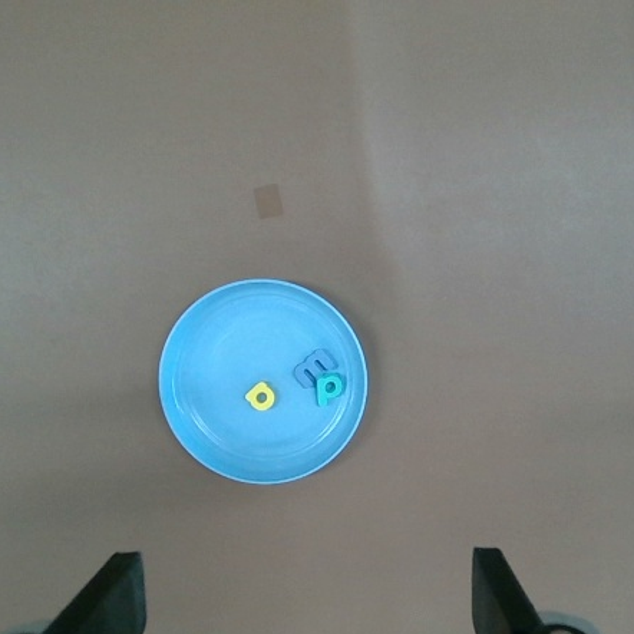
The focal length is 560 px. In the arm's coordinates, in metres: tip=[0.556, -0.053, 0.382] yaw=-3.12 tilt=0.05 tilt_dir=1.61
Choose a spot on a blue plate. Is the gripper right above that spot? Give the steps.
Blue plate: at (204, 330)
Where the gripper would land: (335, 362)
Error right in the image ≈ -0.125 m
Error up in the image ≈ 0.033 m
Image right, in the arm's axes = (cos(yaw), sin(yaw)) = (cos(-3.12), sin(-3.12)) = (-1.000, -0.022)
Image up, in the arm's axes = (-sin(yaw), cos(yaw)) = (0.022, -1.000)
Move = error right × image right + error up × image up = -0.125 × (-1.000, -0.022) + 0.033 × (0.022, -1.000) = (0.126, -0.030) m
Target = tip + move = (0.556, -0.053) + (0.126, -0.030) = (0.682, -0.083) m
Length of the move = √(0.126² + (-0.030)²) = 0.130 m
Lined up (within 0.02 m)? 0.130 ≥ 0.02, so no
